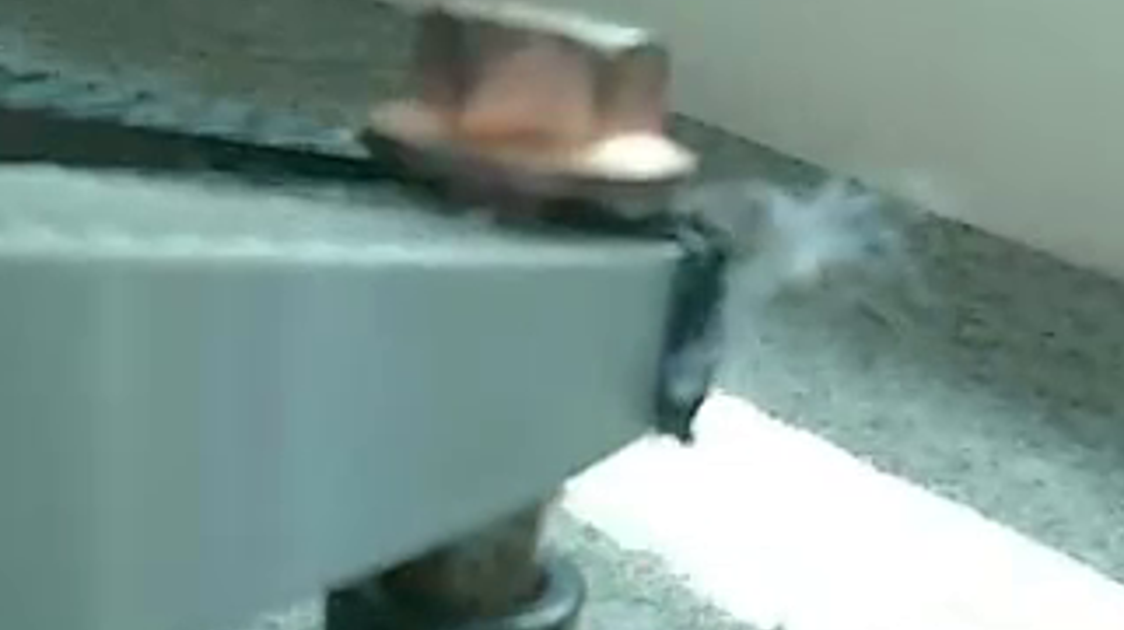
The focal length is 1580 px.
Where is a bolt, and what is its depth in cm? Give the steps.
Pixel: (530, 103)
Edges: (522, 198), (555, 12)
Size in the image = √((555 - 522)² + (198 - 12)²) = 189 px
True size ≈ 1.2 cm
Distance from the camera = focal length · true size / size in the image = 1580 · 1.2 / 189 = 10.0 cm
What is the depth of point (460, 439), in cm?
8.7
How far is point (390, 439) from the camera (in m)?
0.080
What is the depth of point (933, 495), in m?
0.378
